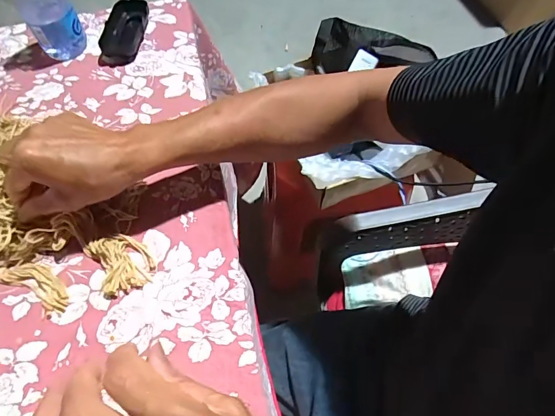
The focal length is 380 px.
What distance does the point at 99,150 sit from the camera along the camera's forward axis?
1.124 ft

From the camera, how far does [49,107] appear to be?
1.674 feet

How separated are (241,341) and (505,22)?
74.82 inches

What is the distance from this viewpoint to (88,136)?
350mm

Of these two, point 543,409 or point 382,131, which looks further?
point 382,131

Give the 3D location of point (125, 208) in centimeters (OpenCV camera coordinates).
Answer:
(-16.9, 0.0, 42.4)

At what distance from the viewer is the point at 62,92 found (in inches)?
20.71

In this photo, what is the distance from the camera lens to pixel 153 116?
0.501 m

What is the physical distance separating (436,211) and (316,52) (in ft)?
1.433

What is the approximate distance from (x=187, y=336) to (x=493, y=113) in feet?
1.024

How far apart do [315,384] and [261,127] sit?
0.383m

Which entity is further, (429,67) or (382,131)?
(382,131)

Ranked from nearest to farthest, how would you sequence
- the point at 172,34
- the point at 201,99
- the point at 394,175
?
the point at 201,99
the point at 172,34
the point at 394,175

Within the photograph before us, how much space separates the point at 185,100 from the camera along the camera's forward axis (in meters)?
0.511

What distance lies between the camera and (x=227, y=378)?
34.2 cm

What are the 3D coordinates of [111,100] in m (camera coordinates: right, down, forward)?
(-0.225, -0.145, 0.515)

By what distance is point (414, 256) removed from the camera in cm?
65.7

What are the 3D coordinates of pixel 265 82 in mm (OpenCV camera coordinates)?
(-26, -268, 822)

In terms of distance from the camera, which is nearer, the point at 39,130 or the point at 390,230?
the point at 39,130

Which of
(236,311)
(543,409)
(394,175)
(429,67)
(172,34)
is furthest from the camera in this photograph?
(394,175)

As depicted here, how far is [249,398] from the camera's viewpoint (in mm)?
334

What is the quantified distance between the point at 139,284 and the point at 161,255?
0.037m

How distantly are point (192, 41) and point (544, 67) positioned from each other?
1.527 feet
